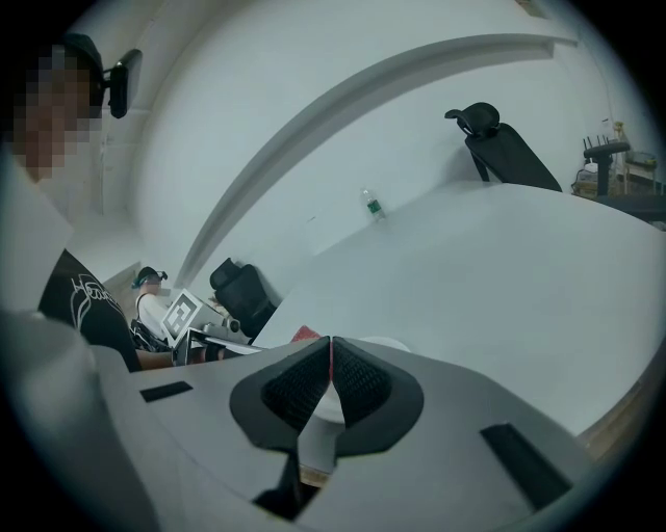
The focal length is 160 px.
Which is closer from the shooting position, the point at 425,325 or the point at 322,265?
the point at 425,325

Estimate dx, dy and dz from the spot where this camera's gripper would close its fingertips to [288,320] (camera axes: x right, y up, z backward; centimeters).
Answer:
(-13.6, -13.1, -37.7)

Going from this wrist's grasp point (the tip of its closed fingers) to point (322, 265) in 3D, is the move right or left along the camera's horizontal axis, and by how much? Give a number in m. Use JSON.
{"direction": "left", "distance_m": 0.048}

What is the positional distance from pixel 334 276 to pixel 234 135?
3.377ft

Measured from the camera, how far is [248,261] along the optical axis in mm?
1275

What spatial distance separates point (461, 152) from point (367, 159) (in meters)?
0.555

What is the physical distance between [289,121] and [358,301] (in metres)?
0.911

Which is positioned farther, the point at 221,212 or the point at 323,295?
the point at 221,212

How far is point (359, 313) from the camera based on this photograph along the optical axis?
31.6 cm

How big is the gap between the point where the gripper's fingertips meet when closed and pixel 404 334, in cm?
16.3

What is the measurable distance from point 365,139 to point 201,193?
118.9 centimetres

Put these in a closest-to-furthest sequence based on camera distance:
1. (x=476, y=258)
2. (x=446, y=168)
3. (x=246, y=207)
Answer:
(x=476, y=258) → (x=446, y=168) → (x=246, y=207)

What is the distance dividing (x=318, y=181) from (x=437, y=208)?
66.9 cm

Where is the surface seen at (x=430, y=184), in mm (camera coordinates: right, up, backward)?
(558, 457, -759)

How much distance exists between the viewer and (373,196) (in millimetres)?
862

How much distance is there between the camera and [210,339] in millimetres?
140

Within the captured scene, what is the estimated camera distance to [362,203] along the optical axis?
89.4cm

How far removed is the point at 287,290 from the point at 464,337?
1.318 meters

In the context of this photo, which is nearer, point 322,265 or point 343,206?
point 322,265

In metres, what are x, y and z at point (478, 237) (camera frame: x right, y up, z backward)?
(0.310, 0.057, -0.262)

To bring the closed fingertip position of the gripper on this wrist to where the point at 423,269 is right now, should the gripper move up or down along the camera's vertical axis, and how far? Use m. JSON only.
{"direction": "up", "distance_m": 0.041}

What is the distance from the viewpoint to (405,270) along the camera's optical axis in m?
0.342

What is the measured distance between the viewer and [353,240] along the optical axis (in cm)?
84.3

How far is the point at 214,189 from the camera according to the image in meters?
0.879

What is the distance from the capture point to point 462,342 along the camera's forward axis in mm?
145

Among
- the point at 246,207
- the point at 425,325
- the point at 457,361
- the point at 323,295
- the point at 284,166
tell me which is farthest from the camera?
the point at 246,207

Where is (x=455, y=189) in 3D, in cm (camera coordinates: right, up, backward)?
(56.1, 34.1, -57.2)
